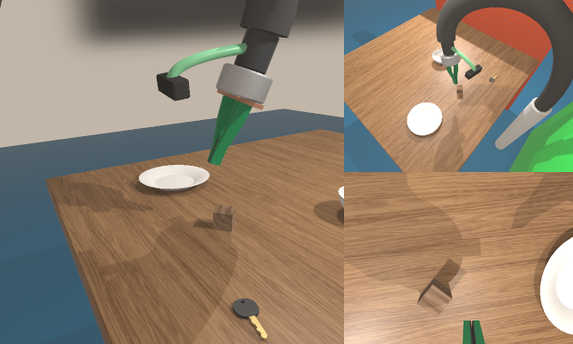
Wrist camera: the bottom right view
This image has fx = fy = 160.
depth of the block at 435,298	18.0 cm
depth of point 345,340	20.3 cm
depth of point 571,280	22.7 cm
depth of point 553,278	21.7 cm
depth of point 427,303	18.0 cm
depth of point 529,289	22.5 cm
